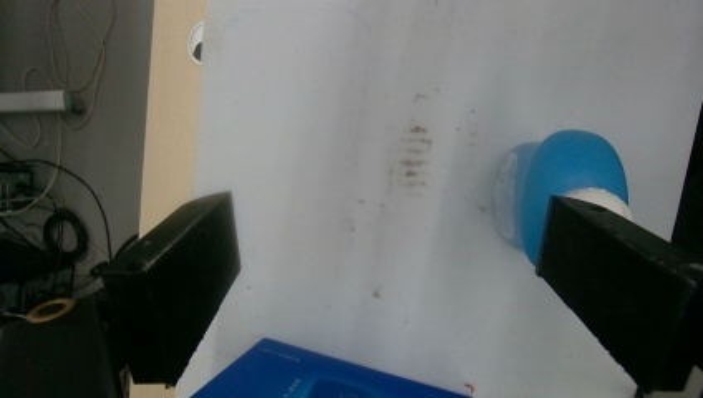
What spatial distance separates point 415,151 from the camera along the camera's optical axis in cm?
37.0

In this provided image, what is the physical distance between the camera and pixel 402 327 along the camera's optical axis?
0.39 m

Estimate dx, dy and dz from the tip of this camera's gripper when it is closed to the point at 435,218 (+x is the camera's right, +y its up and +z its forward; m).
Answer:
(0.076, -0.012, 0.256)

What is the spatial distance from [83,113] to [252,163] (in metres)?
1.27

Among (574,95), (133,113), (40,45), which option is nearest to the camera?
(574,95)

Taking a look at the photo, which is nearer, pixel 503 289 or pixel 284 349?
pixel 503 289

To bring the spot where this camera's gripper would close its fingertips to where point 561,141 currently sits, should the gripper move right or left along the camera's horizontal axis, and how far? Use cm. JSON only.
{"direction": "right", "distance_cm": 10.7}

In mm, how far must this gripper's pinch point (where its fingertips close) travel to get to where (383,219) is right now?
271

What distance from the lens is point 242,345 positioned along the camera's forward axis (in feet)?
1.43

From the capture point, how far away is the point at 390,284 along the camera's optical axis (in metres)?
0.39

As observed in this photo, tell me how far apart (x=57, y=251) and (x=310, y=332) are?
1.44m

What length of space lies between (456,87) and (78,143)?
148.1 cm

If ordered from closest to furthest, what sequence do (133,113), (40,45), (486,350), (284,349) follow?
(486,350)
(284,349)
(133,113)
(40,45)

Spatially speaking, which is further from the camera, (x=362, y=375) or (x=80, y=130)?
(x=80, y=130)

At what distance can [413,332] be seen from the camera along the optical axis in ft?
1.26

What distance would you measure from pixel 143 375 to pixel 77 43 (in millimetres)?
1670

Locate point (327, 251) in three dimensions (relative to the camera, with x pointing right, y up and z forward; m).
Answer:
(-0.027, -0.058, 0.401)

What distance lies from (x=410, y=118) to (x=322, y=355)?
10.95 inches

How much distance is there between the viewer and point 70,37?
1304mm

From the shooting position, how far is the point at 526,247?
0.682 feet

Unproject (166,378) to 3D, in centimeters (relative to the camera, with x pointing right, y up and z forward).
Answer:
(-3.7, -3.5, 7.0)

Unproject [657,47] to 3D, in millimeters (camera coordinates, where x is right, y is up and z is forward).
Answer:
(267, 133, 312)

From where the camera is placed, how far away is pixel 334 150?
0.39m

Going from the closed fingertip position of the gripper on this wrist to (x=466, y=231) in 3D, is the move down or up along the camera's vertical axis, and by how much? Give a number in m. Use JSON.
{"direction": "down", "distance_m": 0.025}

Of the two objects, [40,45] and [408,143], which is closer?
[408,143]

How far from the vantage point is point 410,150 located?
37.1cm

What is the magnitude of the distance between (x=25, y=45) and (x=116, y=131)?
1.741 feet
